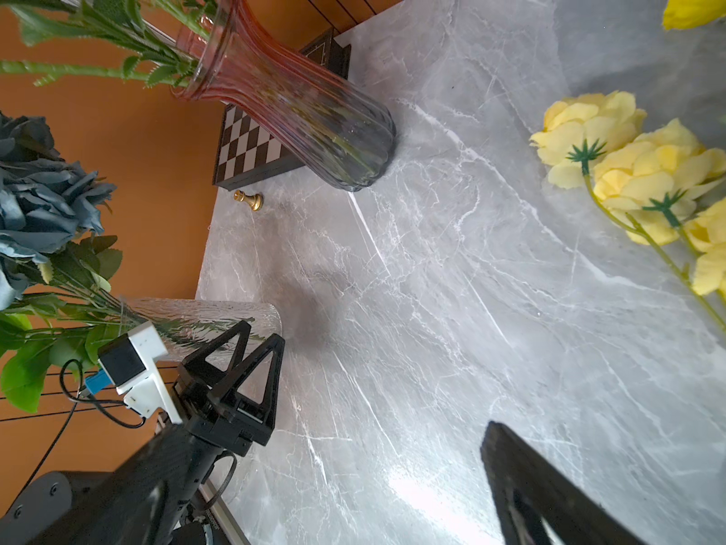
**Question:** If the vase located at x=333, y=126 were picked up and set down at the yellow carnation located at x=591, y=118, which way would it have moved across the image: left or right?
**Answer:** right

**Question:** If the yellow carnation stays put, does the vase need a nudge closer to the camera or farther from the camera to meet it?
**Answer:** closer

